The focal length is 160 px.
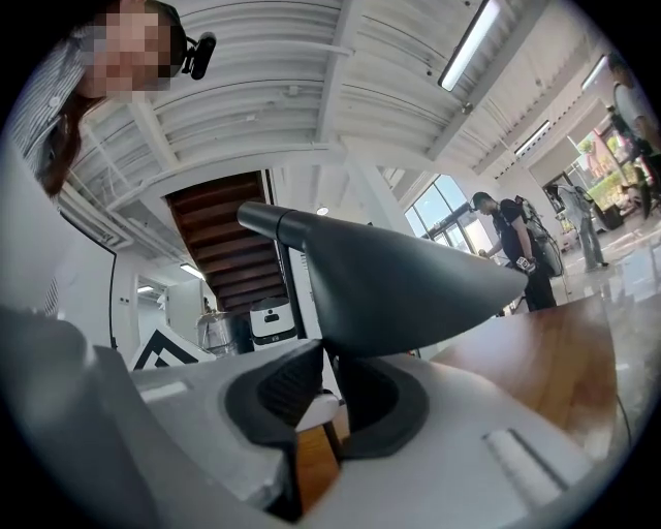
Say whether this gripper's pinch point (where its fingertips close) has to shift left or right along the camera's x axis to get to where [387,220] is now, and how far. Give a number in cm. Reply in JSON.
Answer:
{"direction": "right", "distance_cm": 48.5}

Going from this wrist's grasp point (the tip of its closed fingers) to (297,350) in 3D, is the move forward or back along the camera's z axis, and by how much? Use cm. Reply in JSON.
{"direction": "back", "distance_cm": 1.9}

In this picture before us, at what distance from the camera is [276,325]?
5.331 feet

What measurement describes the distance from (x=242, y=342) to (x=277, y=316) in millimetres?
681

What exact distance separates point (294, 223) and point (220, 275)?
2.836 meters

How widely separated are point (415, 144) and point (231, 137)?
2.500 meters

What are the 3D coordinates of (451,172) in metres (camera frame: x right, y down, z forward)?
(2.266, -1.721, 2.250)

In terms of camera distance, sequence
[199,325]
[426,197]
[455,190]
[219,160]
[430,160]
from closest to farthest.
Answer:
[219,160]
[199,325]
[430,160]
[455,190]
[426,197]

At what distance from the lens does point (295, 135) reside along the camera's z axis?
1424mm

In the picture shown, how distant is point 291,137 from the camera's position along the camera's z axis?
1.405 meters

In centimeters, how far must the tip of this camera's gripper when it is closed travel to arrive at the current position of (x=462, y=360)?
65.0

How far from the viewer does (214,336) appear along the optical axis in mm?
1534

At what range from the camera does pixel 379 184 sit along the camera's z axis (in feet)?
4.563

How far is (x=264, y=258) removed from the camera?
7.681 feet

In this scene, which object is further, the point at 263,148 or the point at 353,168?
the point at 353,168

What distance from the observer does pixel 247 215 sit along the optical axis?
0.642 feet

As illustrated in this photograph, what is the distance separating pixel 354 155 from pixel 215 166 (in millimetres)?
1486

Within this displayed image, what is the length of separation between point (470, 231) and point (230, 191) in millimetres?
7198

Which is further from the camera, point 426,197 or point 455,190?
point 426,197

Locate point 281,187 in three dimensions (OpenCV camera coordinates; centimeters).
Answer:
(-50.7, -77.1, 145.2)

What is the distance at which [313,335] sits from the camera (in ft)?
3.505

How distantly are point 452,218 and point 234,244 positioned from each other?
7230 millimetres

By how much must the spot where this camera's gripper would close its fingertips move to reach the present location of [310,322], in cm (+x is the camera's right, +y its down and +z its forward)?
(-14.7, 38.3, 98.7)

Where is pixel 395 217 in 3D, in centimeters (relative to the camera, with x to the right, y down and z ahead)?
(55.1, -39.8, 126.6)

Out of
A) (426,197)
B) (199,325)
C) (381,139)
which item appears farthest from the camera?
(426,197)

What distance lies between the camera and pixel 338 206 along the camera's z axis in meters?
7.368

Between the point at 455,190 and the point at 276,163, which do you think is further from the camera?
the point at 455,190
